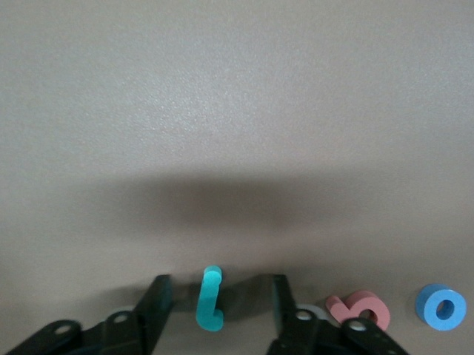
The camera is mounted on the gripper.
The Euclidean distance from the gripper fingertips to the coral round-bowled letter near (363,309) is 7.9 cm.
